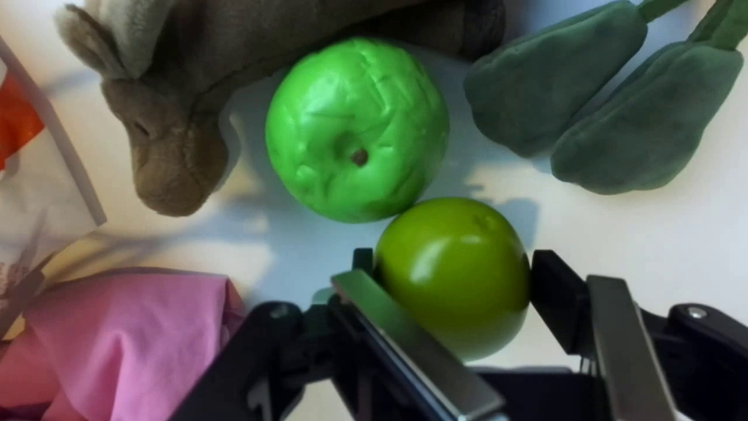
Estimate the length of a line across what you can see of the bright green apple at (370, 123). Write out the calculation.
True span ≈ 7.5 cm
Edges: (282, 182), (432, 82)
Apparent span = sqrt((432 - 282)^2 + (182 - 82)^2) = 180 px
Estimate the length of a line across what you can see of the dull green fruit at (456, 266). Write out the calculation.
True span ≈ 6.0 cm
Edges: (403, 213), (519, 329)
Apparent span = sqrt((519 - 403)^2 + (329 - 213)^2) = 164 px
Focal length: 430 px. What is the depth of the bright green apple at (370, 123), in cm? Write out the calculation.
Distance from the camera = focal length * true span / apparent span = 430 * 7.5 / 180 = 17.9 cm
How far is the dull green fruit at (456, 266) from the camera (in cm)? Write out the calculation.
Distance from the camera = focal length * true span / apparent span = 430 * 6.0 / 164 = 15.7 cm
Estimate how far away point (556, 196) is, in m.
0.241
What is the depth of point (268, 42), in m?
0.170
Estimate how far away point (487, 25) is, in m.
0.193
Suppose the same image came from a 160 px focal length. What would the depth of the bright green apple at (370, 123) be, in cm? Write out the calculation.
Distance from the camera = focal length * true span / apparent span = 160 * 7.5 / 180 = 6.7 cm
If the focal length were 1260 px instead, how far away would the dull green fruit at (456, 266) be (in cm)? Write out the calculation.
Distance from the camera = focal length * true span / apparent span = 1260 * 6.0 / 164 = 46.1 cm
